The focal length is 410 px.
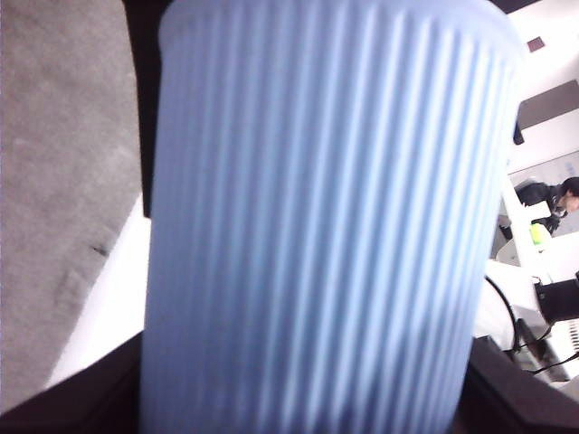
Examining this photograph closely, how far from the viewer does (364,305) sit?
6.1 centimetres

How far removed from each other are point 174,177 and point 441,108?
1.65 inches

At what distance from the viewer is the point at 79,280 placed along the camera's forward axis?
0.724ft

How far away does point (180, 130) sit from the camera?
64 mm

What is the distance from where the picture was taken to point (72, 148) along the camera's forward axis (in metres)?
0.24

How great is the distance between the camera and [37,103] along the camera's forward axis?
0.23 metres

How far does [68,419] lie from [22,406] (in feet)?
0.04

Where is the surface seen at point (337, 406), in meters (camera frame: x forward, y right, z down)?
(0.063, 0.006, 0.029)

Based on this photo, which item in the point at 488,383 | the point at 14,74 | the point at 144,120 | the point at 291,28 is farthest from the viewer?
the point at 14,74

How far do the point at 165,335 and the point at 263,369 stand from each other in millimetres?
19

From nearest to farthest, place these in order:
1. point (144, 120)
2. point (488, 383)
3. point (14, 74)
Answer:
point (488, 383), point (144, 120), point (14, 74)

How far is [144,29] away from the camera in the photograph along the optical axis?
0.314 ft

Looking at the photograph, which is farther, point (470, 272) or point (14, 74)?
point (14, 74)

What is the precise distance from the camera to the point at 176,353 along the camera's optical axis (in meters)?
0.07

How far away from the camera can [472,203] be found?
6.6 cm

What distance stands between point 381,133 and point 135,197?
23.9 cm

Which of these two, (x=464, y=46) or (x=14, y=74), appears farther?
(x=14, y=74)

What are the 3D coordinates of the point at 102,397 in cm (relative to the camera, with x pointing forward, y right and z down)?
(7.4, -3.6, 3.3)

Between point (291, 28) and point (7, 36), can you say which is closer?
point (291, 28)

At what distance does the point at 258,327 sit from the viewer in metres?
0.06

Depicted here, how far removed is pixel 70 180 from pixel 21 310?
77mm

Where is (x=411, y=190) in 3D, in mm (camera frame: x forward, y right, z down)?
(61, 16, -4)
